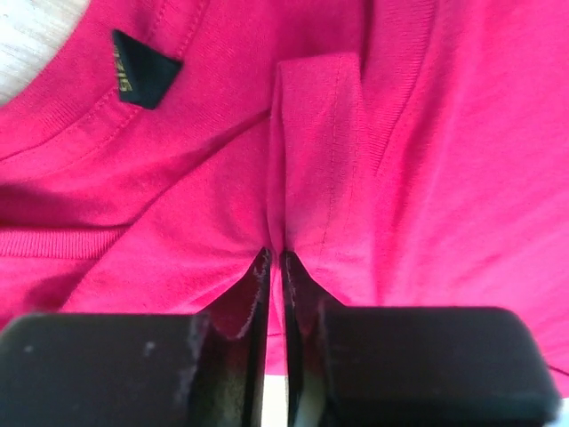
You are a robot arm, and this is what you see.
In this image, how far are the gripper's fingertips from the cloth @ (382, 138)? No need to be exact. Use a full sentence.
=> The distance from the fingertips to the cloth is 6 centimetres.
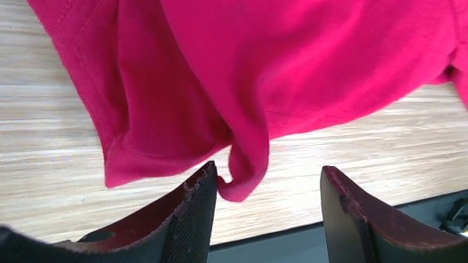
In this image, how far are the gripper's fingertips from the cloth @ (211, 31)? No need to be exact. Use a full sentence.
=> The distance from the fingertips to the cloth is 6 centimetres.
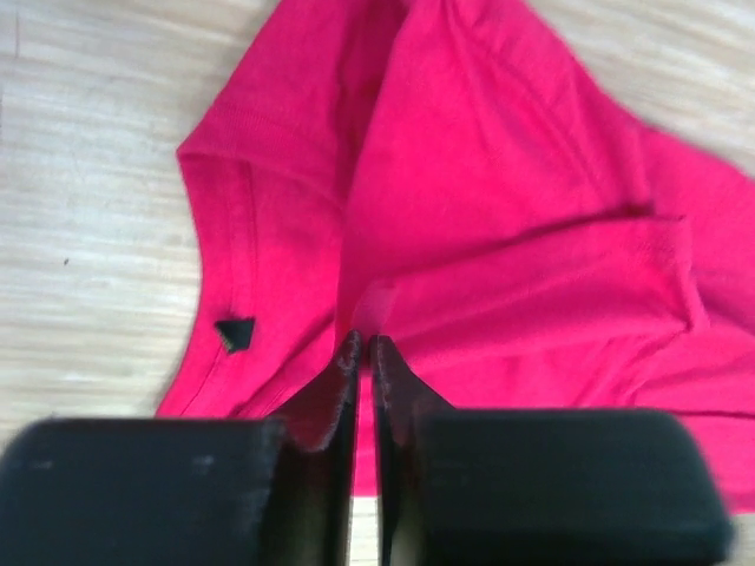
In this image, how far are the gripper's fingertips from the cloth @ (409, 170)? No need to be exact. Use a full sentence.
=> The distance from the fingertips to the cloth is 7 centimetres.
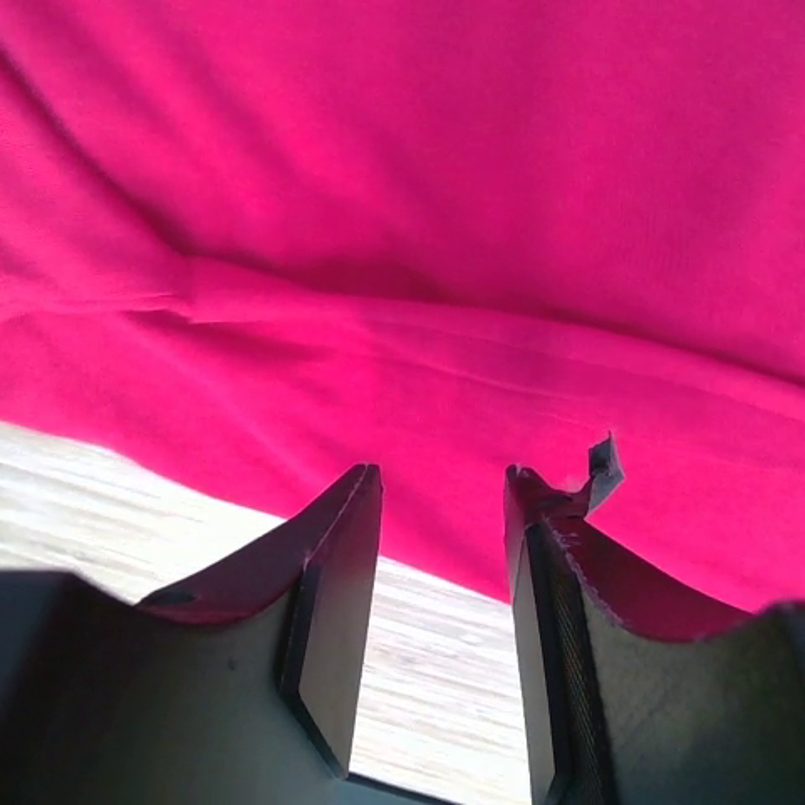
In this image, how far are the gripper's fingertips from the cloth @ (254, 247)? No need to be exact. Use a full sentence.
=> The distance from the fingertips to the cloth is 8 centimetres.
